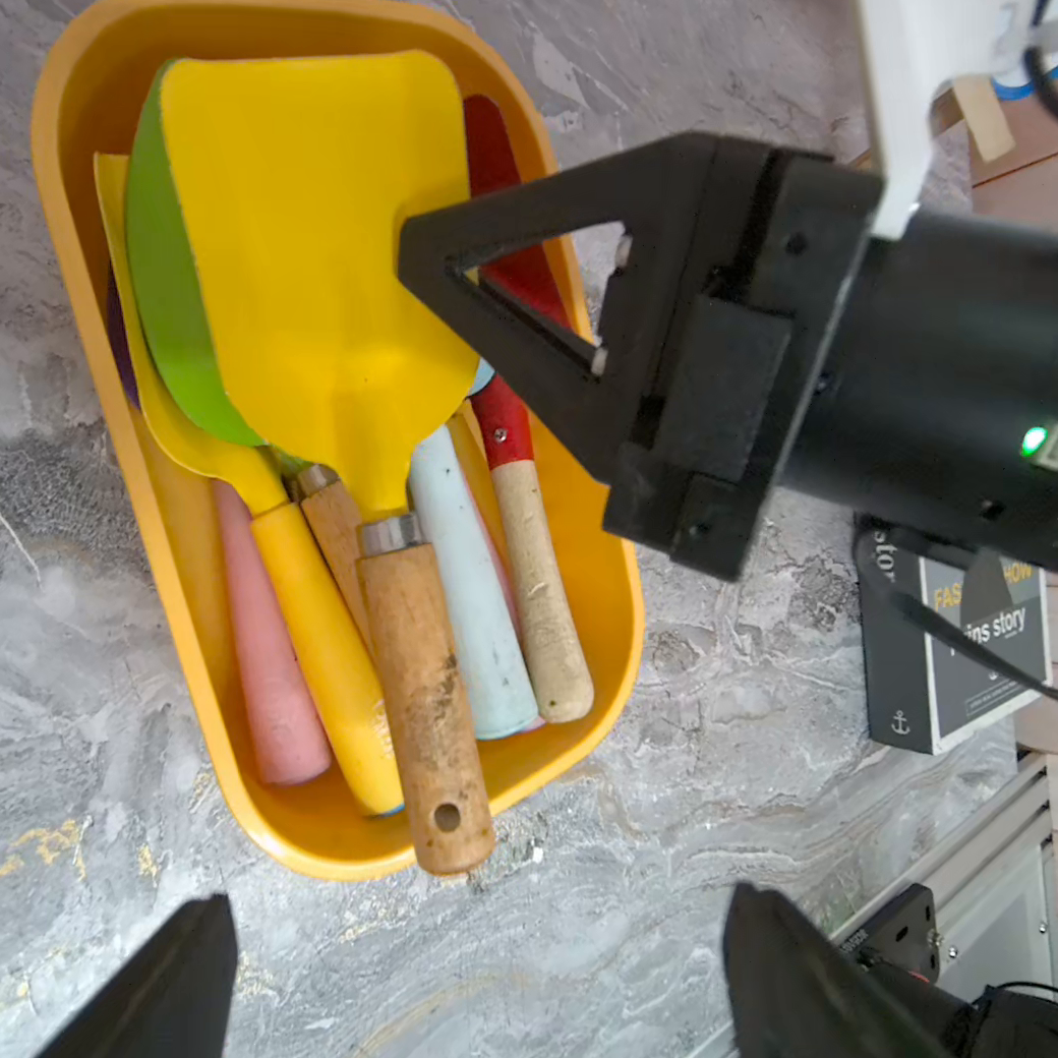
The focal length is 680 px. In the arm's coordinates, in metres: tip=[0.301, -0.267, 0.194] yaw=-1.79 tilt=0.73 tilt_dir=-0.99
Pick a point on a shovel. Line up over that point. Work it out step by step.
Shovel: pixel (367, 414)
Where the gripper would land: (237, 714)
Error right in the image ~ 0.012 m
Error up in the image ~ 0.079 m
Image right, in the arm's axes = (cos(yaw), sin(yaw)) = (cos(-1.79), sin(-1.79)) = (-0.217, -0.976)
Image up, in the arm's axes = (-sin(yaw), cos(yaw)) = (0.976, -0.217)
Move = error right * image right + error up * image up = 0.012 * (-0.217, -0.976) + 0.079 * (0.976, -0.217) = (0.075, -0.029) m
Target = tip + move = (0.301, -0.267) + (0.075, -0.029) = (0.376, -0.296) m
Distance to move = sqrt(0.075**2 + (-0.029)**2) = 0.080 m
Lined up before moving (within 0.02 m)? 0.080 >= 0.02, so no
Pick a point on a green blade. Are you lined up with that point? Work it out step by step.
Green blade: pixel (166, 297)
Where the gripper would land: (237, 714)
Error right in the image ~ -0.029 m
Error up in the image ~ 0.105 m
Image right, in the arm's axes = (cos(yaw), sin(yaw)) = (cos(-1.79), sin(-1.79)) = (-0.217, -0.976)
Image up, in the arm's axes = (-sin(yaw), cos(yaw)) = (0.976, -0.217)
Move = error right * image right + error up * image up = -0.029 * (-0.217, -0.976) + 0.105 * (0.976, -0.217) = (0.109, 0.006) m
Target = tip + move = (0.301, -0.267) + (0.109, 0.006) = (0.410, -0.261) m
Distance to move = sqrt(0.109**2 + 0.006**2) = 0.109 m
Lined up (within 0.02 m)? 0.109 >= 0.02, so no
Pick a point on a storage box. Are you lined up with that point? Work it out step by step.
Storage box: pixel (308, 844)
Where the gripper would land: (237, 714)
Error right in the image ~ 0.014 m
Error up in the image ~ -0.032 m
Image right, in the arm's axes = (cos(yaw), sin(yaw)) = (cos(-1.79), sin(-1.79)) = (-0.217, -0.976)
Image up, in the arm's axes = (-sin(yaw), cos(yaw)) = (0.976, -0.217)
Move = error right * image right + error up * image up = 0.014 * (-0.217, -0.976) + (-0.032) * (0.976, -0.217) = (-0.034, -0.007) m
Target = tip + move = (0.301, -0.267) + (-0.034, -0.007) = (0.267, -0.274) m
Distance to move = sqrt((-0.034)**2 + (-0.007)**2) = 0.035 m
Lined up (within 0.02 m)? 0.035 >= 0.02, so no
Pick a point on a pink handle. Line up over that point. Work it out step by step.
Pink handle: pixel (268, 668)
Where the gripper would land: (237, 714)
Error right in the image ~ 0.008 m
Error up in the image ~ 0.013 m
Image right, in the arm's axes = (cos(yaw), sin(yaw)) = (cos(-1.79), sin(-1.79)) = (-0.217, -0.976)
Image up, in the arm's axes = (-sin(yaw), cos(yaw)) = (0.976, -0.217)
Move = error right * image right + error up * image up = 0.008 * (-0.217, -0.976) + 0.013 * (0.976, -0.217) = (0.011, -0.011) m
Target = tip + move = (0.301, -0.267) + (0.011, -0.011) = (0.312, -0.278) m
Distance to move = sqrt(0.011**2 + (-0.011)**2) = 0.016 m
Lined up before moving (within 0.02 m)? 0.016 < 0.02, so yes
